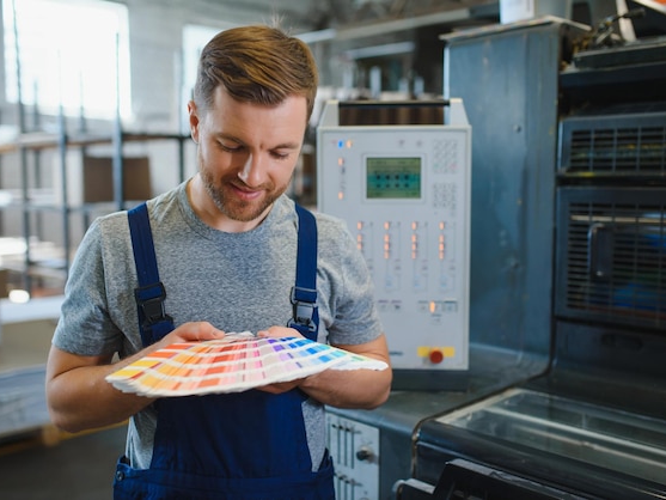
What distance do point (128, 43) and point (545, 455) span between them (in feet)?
28.3

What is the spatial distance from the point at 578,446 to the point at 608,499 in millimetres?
183

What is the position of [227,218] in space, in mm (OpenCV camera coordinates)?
(-179, -54, 1130)

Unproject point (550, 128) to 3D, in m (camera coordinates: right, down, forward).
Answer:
(0.56, -0.31, 1.72)

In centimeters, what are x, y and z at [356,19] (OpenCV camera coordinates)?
(33, -319, 920)

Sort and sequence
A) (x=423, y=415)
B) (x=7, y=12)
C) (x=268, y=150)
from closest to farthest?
(x=268, y=150)
(x=423, y=415)
(x=7, y=12)

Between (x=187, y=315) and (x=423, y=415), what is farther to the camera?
(x=423, y=415)

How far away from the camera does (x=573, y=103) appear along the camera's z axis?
69.3 inches

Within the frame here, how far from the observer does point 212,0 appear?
9523 mm

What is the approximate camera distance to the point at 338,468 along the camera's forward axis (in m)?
1.55

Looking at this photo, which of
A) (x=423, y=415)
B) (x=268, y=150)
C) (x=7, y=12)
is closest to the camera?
(x=268, y=150)

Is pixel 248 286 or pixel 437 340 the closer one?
pixel 248 286

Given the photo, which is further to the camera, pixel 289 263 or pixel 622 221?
pixel 622 221

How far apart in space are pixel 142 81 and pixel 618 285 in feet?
27.3

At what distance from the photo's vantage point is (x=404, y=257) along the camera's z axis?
161cm

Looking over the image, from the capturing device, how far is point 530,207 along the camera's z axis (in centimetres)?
178

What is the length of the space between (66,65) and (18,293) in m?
2.89

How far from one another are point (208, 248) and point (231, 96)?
0.85 feet

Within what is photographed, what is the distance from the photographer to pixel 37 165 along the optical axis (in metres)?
7.30

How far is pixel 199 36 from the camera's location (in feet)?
31.6

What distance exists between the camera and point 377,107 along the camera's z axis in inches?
65.6

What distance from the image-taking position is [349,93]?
670cm

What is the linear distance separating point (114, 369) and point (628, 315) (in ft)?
3.87
